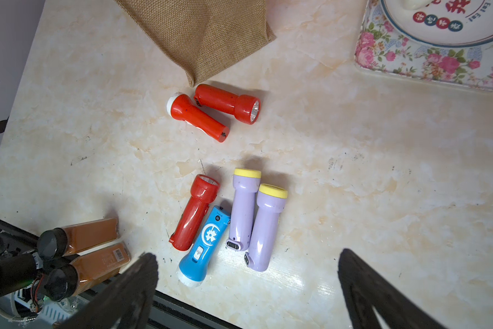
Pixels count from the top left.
- the lilac flashlight located at (272, 198) distance along gripper axis: 163 mm
- forward distance from the jaw tips along the gripper's pointing direction to the red flashlight located at (205, 186): 191 mm
- side shift to align with the lilac flashlight located at (272, 198): Right 35 mm
- the red flashlight located at (205, 186) sideways distance from gripper: Left 72 mm
